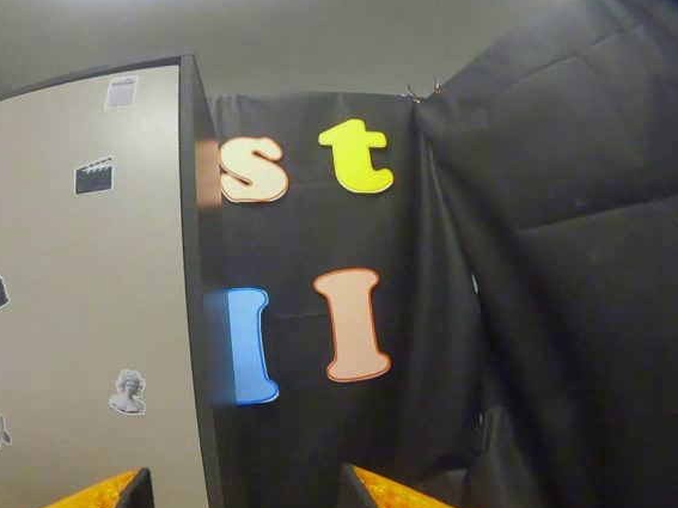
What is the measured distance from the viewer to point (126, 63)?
0.380 metres

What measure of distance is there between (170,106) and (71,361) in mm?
330

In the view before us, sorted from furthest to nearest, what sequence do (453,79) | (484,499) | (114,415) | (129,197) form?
(453,79) → (484,499) → (129,197) → (114,415)

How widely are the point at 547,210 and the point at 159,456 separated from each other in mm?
761

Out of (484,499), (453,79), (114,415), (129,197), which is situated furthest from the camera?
(453,79)

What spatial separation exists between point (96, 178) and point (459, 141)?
2.716 feet

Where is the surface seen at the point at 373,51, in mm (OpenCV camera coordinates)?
(169, -803, 1170)

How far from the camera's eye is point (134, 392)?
0.964 feet

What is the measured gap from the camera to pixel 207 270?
0.373m

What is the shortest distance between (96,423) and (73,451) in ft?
0.164

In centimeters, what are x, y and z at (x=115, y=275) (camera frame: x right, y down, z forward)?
(-21.0, 1.8, 31.7)

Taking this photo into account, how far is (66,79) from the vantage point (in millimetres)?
358

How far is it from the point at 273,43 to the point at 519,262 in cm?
112.3

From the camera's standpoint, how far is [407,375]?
84.5 centimetres

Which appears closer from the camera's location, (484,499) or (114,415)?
(114,415)

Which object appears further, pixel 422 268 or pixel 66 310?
pixel 422 268

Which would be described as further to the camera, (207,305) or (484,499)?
(484,499)

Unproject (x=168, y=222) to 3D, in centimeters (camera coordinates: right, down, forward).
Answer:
(-16.1, -3.8, 33.9)

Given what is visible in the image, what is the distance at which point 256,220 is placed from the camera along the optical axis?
2.915 ft

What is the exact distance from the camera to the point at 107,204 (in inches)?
13.03

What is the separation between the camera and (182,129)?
0.369 meters

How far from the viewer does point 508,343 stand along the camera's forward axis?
74.8 centimetres

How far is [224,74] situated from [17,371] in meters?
1.228
